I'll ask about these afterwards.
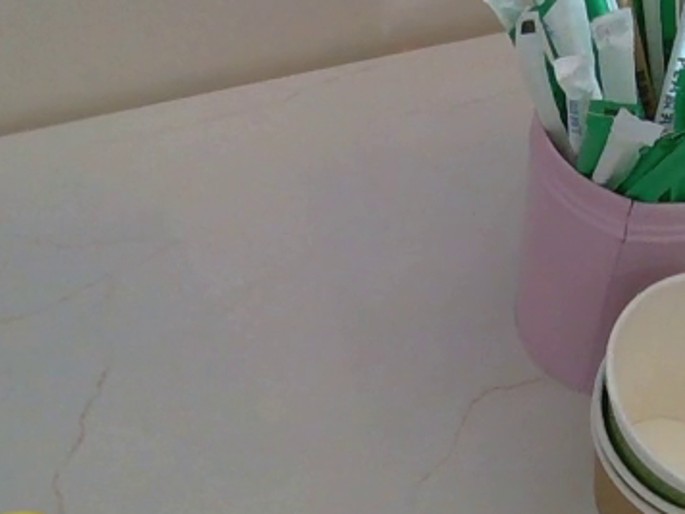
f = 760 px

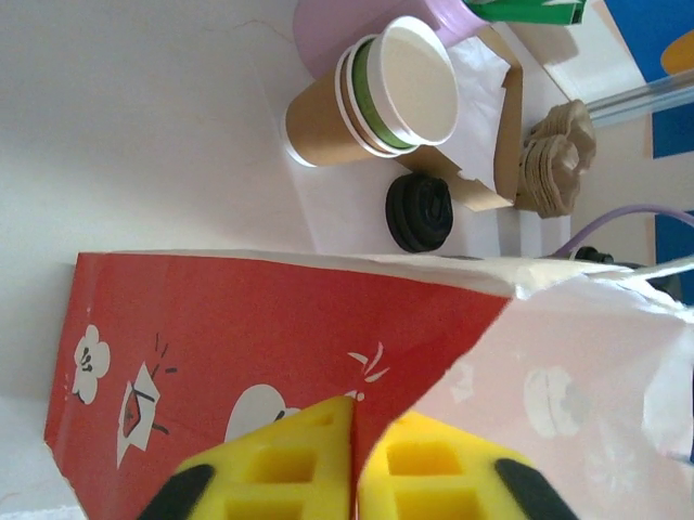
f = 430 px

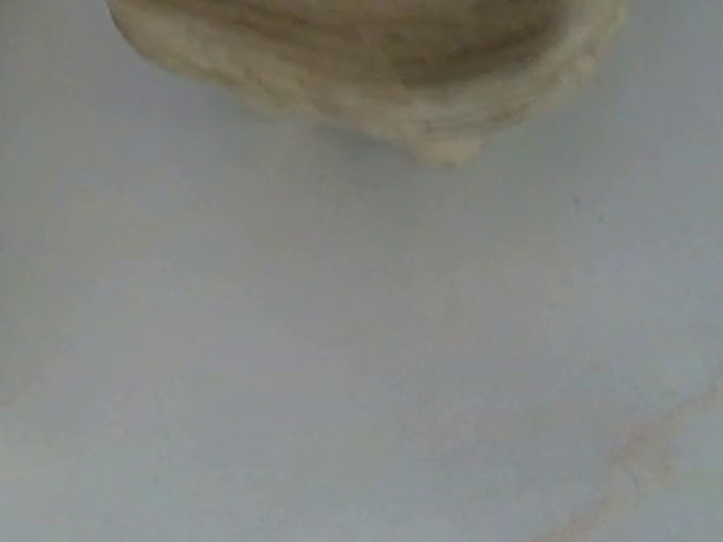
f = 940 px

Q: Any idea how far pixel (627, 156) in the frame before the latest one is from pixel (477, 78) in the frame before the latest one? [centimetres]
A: roughly 46.3 centimetres
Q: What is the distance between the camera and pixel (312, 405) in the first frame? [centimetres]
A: roughly 41.0 centimetres
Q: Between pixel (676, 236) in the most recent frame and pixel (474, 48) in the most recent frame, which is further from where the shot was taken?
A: pixel (676, 236) in the most recent frame
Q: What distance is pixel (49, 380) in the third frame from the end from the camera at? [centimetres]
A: roughly 44.5 centimetres
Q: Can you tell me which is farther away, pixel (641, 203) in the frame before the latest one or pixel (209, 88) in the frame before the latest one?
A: pixel (641, 203) in the frame before the latest one
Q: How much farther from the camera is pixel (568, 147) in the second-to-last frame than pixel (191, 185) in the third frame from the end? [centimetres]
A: 10.7 centimetres
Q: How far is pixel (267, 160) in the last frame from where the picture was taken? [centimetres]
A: roughly 21.4 centimetres
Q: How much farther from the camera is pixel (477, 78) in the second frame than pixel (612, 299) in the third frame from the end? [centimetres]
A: 24.2 centimetres
